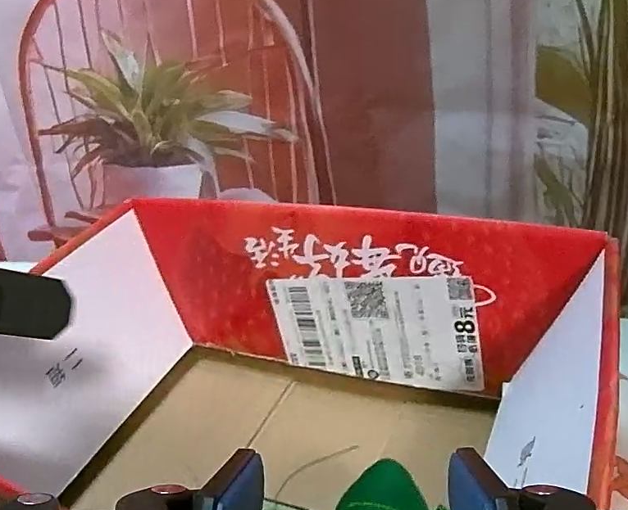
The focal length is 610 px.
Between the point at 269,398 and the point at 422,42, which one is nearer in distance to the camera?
the point at 269,398

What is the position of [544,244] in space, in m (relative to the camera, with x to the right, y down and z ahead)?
(0.117, -0.007, 0.297)

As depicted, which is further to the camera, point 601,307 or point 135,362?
point 135,362

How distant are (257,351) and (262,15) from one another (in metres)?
0.33

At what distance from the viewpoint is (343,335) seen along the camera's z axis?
14.81 inches

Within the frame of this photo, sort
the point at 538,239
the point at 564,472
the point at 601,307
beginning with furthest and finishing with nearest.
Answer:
the point at 538,239
the point at 601,307
the point at 564,472

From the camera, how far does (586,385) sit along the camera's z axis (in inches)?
8.36

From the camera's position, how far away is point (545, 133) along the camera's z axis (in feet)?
1.69

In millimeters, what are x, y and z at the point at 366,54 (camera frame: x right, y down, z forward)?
(46, -186, 545)

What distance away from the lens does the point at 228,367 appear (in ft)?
1.40

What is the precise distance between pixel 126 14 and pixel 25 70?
7.45 inches

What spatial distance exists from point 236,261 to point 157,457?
0.437 feet

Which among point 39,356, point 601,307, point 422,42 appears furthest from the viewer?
point 422,42

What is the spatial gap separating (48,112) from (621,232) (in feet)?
2.21

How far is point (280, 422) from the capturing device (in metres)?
0.38

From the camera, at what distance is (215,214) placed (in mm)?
380

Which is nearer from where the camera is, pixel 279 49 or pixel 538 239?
pixel 538 239

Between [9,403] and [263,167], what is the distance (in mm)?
402

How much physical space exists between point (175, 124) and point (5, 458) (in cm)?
44.4

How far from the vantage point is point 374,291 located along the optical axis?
354 millimetres

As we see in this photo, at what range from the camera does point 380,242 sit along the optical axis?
1.110ft

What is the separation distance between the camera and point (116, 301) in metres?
0.39

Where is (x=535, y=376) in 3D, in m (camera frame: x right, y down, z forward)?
(0.112, 0.061, 0.293)
